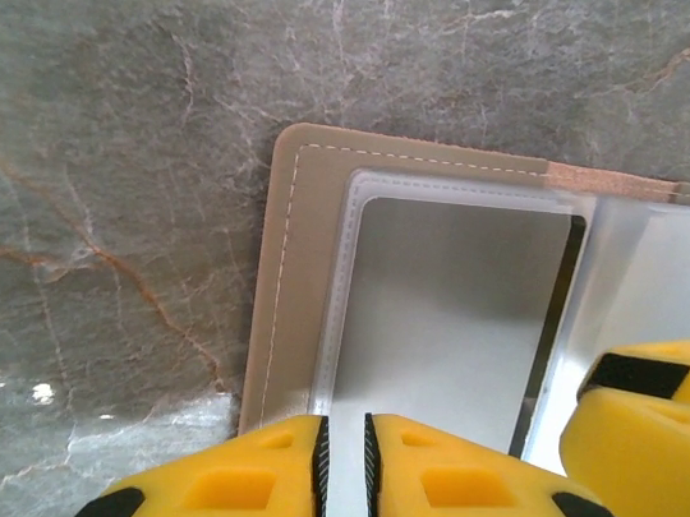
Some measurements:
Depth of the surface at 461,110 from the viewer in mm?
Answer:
100 millimetres
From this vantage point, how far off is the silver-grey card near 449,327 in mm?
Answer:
113 millimetres
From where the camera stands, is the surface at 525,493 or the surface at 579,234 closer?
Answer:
The surface at 525,493
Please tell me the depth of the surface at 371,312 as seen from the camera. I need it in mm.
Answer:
106 millimetres
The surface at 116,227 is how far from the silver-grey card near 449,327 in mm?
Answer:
71 millimetres
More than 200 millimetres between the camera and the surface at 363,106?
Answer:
No
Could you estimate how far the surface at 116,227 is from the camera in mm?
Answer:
84 millimetres
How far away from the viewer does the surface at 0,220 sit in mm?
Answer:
78 millimetres
